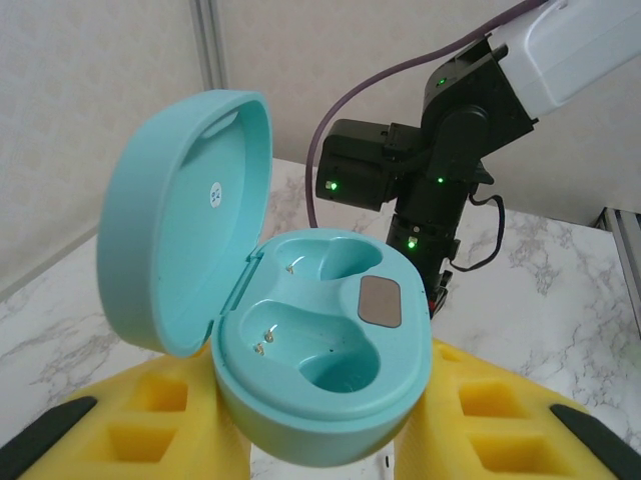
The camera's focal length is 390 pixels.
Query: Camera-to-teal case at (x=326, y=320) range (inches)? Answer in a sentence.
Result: The depth of the teal case at (x=326, y=320) is 3.0 inches.
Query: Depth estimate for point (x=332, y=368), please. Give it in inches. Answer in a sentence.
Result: The distance from the camera to point (x=332, y=368) is 2.9 inches.
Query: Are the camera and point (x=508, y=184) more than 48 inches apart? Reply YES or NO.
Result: NO.
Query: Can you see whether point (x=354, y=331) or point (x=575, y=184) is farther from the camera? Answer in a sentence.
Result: Comparing point (x=354, y=331) with point (x=575, y=184), the object at greater depth is point (x=575, y=184).
